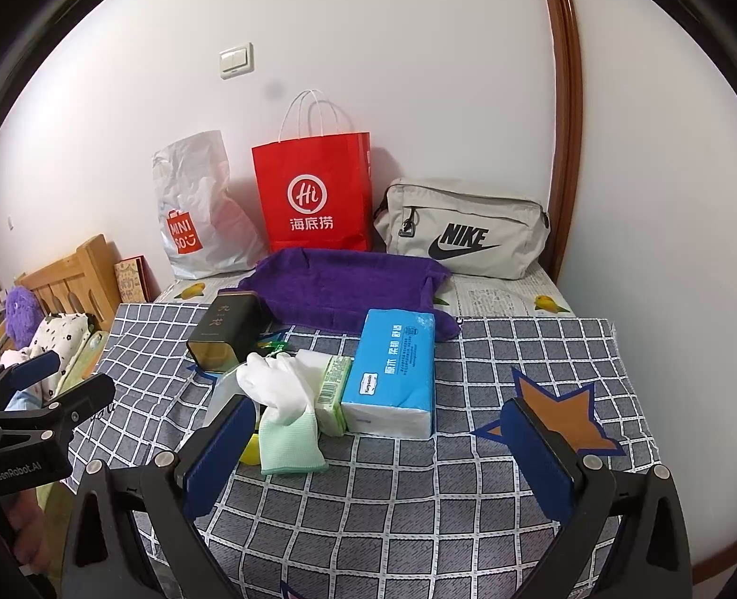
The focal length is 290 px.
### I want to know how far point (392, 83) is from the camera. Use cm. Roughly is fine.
About 53 centimetres

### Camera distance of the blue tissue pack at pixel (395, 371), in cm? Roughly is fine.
About 29 centimetres

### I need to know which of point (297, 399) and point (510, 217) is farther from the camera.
Point (510, 217)

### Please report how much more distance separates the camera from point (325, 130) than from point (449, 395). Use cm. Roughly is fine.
About 27 centimetres

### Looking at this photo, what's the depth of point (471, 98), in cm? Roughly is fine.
About 53 centimetres

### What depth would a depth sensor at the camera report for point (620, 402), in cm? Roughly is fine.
About 27 centimetres

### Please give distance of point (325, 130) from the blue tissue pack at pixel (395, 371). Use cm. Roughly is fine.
About 58 centimetres

